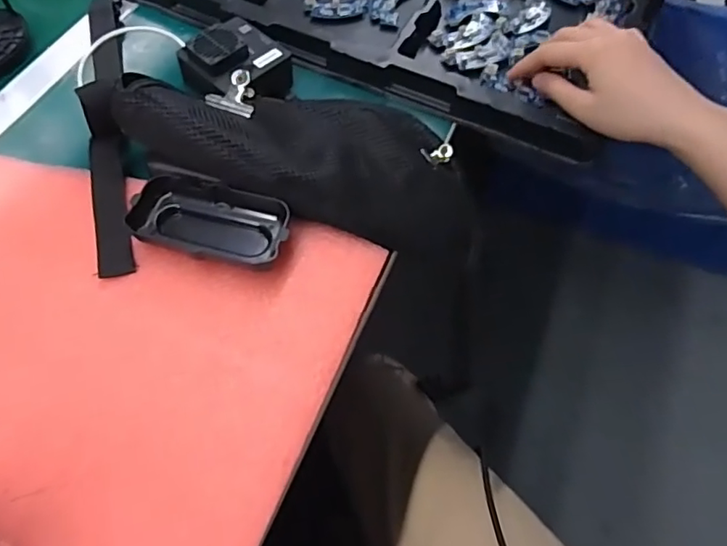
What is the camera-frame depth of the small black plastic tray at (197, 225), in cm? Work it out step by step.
Edges: (134, 198), (285, 241)
Actual size parallel to the image plane ≈ 11.0 cm
Size in pixels = √((285 − 134)² + (241 − 198)²) = 157 px
Focal length ≈ 570 px
Depth = focal length × actual size ÷ size in pixels = 570 × 11.0 ÷ 157 = 39.9 cm
